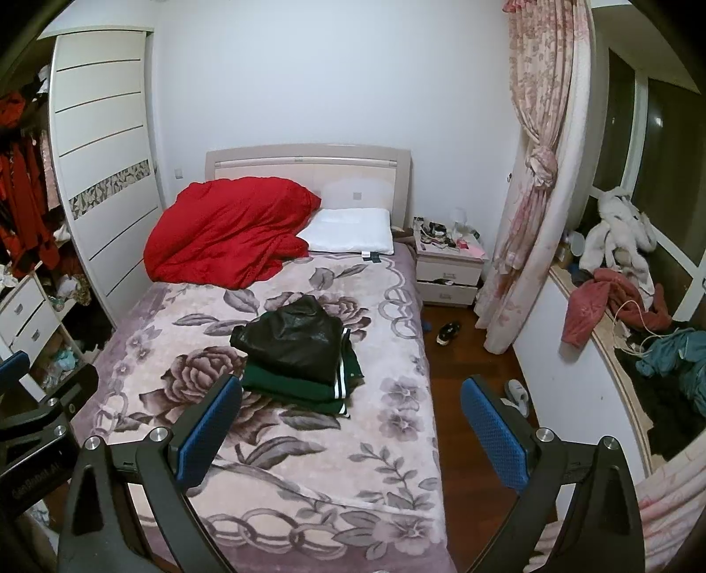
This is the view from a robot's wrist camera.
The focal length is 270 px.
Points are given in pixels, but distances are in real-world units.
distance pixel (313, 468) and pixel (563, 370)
135.3cm.
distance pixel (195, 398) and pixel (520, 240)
187.0cm.
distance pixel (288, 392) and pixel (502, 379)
149.5cm.
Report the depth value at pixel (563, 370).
112.8cm.
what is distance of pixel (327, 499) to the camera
69.3cm.
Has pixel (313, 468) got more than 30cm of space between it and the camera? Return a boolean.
True
